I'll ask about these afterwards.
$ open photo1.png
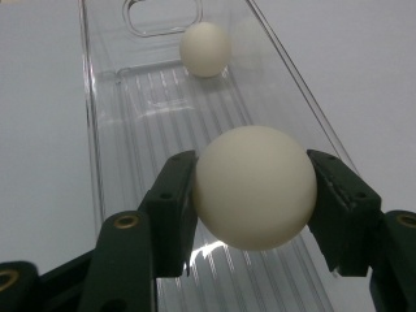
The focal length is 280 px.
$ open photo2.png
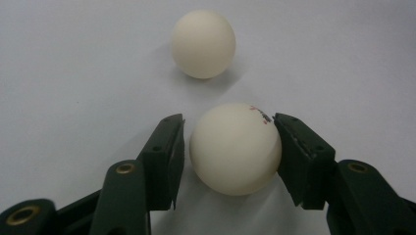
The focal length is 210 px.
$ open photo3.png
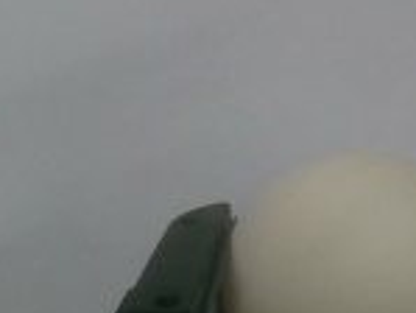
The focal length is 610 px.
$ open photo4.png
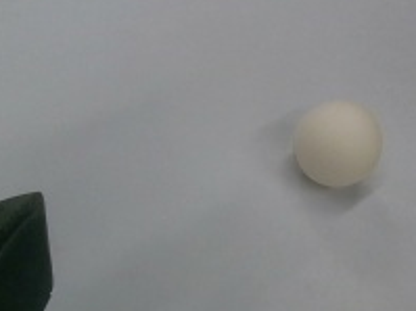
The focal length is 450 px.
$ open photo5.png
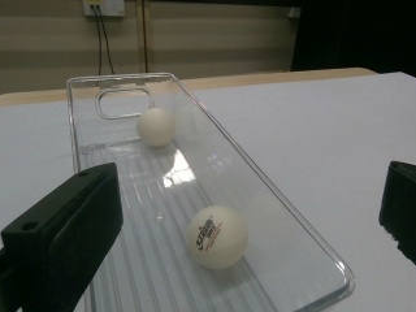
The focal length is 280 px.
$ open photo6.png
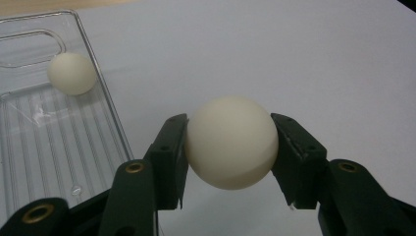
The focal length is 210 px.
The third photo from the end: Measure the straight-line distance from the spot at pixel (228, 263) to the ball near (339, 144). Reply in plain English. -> Just about 6.9 cm.
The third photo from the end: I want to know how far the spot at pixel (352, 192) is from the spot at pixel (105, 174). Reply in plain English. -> 11.7 cm or so.
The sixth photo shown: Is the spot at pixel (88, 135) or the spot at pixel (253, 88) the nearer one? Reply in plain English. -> The spot at pixel (88, 135) is nearer.
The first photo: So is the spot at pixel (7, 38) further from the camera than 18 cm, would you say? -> Yes.
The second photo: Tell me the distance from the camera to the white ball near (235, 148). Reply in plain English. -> Looks like 6.7 cm.
